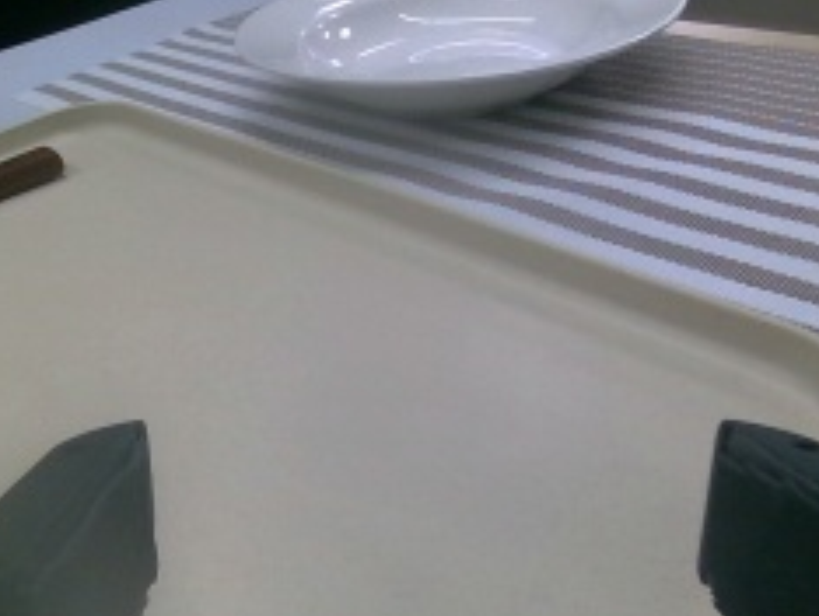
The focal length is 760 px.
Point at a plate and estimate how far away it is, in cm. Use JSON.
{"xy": [460, 40], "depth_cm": 41.2}
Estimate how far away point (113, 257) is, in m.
0.277
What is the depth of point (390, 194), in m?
0.267
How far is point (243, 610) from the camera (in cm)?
15.6
